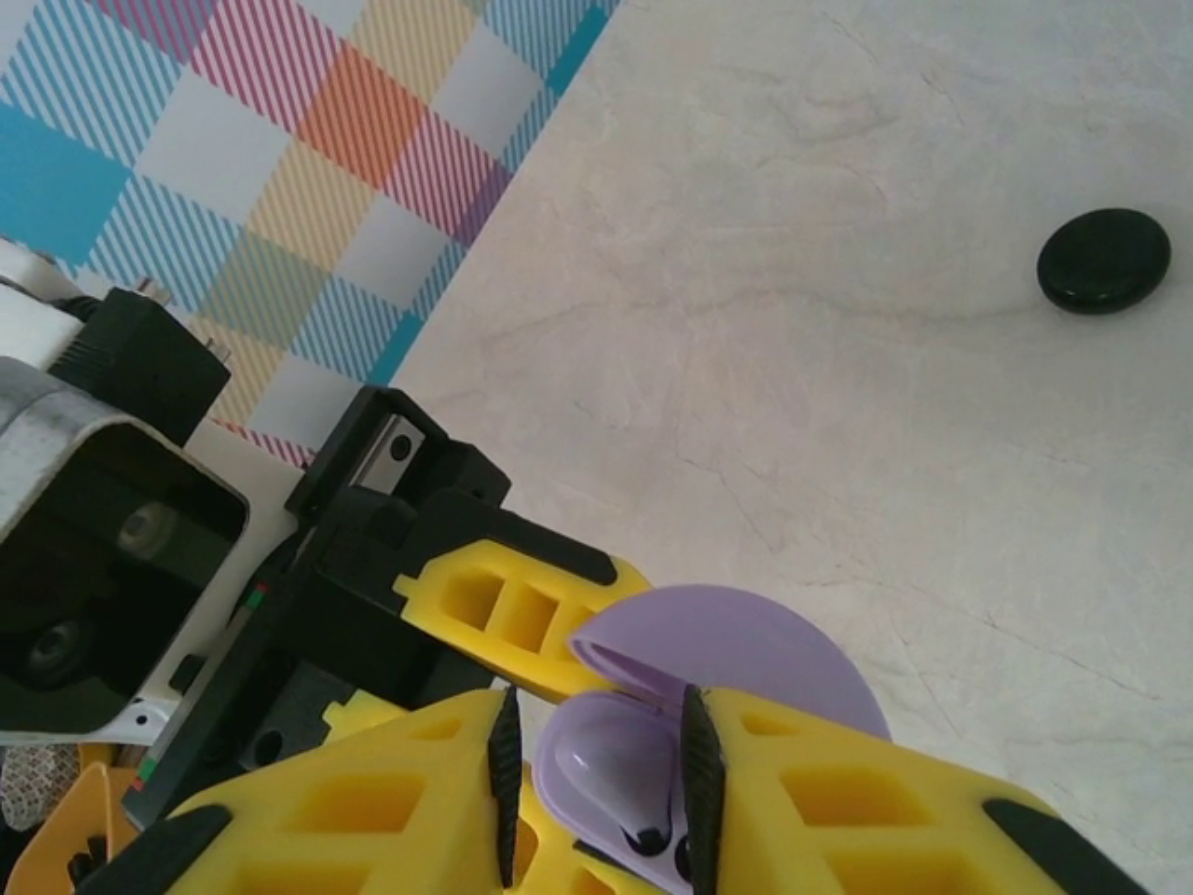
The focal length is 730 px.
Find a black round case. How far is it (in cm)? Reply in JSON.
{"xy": [1104, 260], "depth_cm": 32.2}
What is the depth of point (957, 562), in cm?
34.1
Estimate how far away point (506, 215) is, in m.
0.66
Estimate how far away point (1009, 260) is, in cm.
36.5
